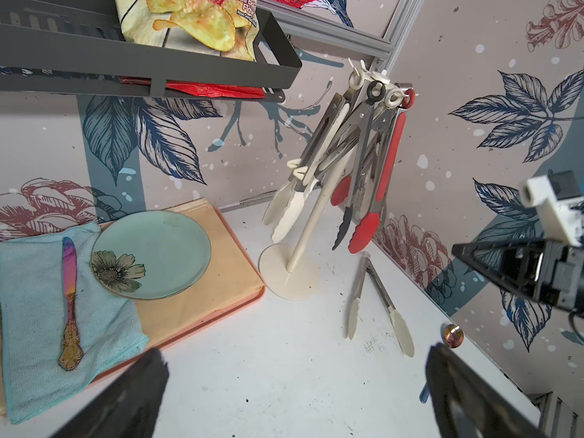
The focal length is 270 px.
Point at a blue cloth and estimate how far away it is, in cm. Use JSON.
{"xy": [40, 384], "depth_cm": 32.7}
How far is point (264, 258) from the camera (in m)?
0.602
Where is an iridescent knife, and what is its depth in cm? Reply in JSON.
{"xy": [71, 354], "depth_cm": 36.2}
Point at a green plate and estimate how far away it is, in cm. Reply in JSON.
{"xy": [151, 253], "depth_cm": 50.9}
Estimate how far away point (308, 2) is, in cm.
52.6
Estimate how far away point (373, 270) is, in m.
0.666
